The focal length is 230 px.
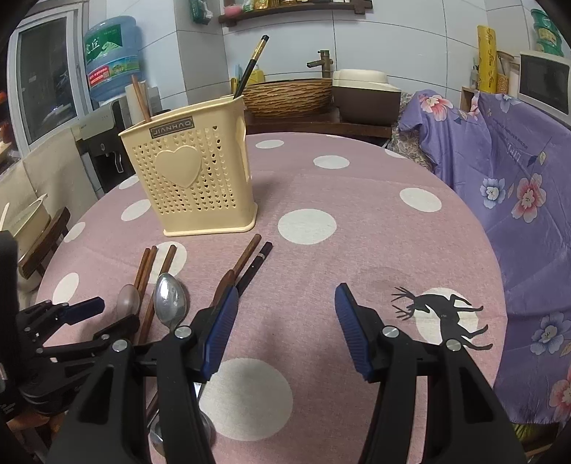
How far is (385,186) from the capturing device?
335 mm

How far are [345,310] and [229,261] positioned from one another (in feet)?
0.544

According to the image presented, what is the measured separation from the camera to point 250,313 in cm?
18.9

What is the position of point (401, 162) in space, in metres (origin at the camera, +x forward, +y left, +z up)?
(0.403, -0.237, 0.141)

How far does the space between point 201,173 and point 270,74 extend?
42.45 inches

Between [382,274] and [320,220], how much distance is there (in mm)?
108

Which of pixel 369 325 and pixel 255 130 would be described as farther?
pixel 255 130

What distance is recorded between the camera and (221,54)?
2.940 feet

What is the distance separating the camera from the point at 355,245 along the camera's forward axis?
242mm

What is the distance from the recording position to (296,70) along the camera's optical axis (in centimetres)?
94.2

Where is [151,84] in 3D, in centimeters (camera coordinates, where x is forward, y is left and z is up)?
(73.7, 61.7, 68.0)

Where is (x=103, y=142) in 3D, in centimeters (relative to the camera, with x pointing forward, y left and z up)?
(65.8, 76.3, 37.3)

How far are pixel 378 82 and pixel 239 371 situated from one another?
2.462ft

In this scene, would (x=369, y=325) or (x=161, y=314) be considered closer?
(x=369, y=325)

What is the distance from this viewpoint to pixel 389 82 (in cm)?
86.5

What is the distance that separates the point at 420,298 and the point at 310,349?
0.112m

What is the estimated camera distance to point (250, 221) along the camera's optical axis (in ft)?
0.922

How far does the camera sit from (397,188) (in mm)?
329

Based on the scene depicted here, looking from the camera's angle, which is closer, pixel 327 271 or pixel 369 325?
pixel 369 325

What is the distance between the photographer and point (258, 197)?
33.8 cm

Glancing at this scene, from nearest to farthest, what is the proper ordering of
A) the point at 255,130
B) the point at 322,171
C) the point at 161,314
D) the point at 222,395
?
1. the point at 222,395
2. the point at 161,314
3. the point at 322,171
4. the point at 255,130

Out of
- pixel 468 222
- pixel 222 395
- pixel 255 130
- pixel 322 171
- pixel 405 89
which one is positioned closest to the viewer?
pixel 222 395

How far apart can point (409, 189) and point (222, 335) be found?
350mm
